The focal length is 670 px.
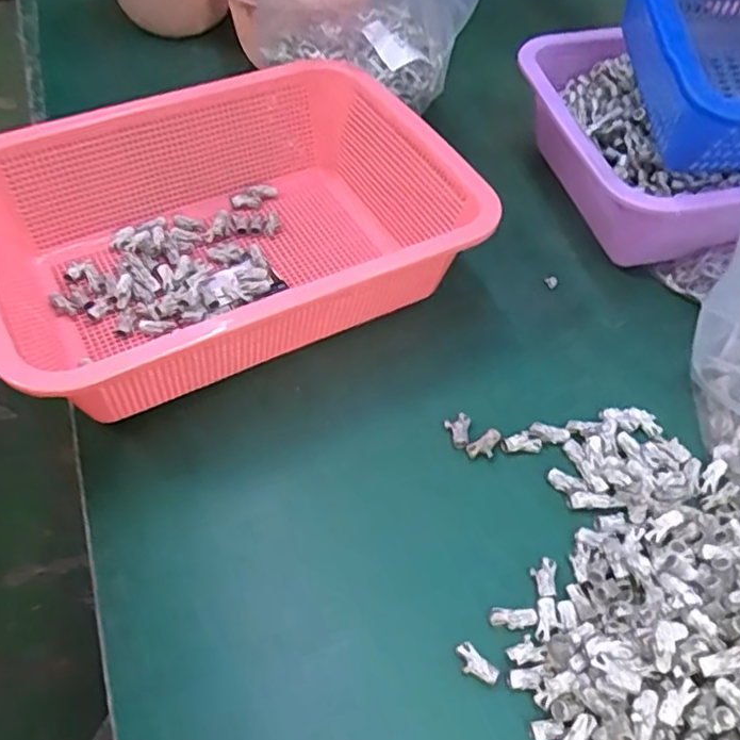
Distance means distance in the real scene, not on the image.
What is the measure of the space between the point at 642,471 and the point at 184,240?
338mm

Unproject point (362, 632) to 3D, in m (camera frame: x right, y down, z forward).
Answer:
(-0.004, 0.132, 0.328)

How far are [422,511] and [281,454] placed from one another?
0.088 m

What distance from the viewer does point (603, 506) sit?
37.4 centimetres

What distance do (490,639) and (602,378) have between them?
7.71 inches

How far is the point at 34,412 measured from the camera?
1.151m

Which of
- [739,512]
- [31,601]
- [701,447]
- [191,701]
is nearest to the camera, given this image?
[191,701]

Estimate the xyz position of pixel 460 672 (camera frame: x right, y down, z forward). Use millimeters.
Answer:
(44, 148, 319)

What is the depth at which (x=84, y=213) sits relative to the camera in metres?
0.463

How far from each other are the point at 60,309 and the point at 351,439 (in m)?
0.209

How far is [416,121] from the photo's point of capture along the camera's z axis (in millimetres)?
492

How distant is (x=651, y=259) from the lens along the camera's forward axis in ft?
1.632

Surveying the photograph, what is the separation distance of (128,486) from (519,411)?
234 millimetres

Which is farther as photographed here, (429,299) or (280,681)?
(429,299)

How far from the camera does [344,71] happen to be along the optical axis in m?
0.506

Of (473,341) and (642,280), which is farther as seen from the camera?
(642,280)

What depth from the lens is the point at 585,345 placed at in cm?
45.9

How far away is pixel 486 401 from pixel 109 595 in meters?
0.240

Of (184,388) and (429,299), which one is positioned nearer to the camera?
(184,388)

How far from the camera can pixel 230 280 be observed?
461 mm

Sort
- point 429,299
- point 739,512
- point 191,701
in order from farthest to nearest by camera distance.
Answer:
point 429,299, point 739,512, point 191,701

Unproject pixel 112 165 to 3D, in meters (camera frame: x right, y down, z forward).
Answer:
(-0.175, -0.138, 0.455)

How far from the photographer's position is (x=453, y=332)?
1.468ft
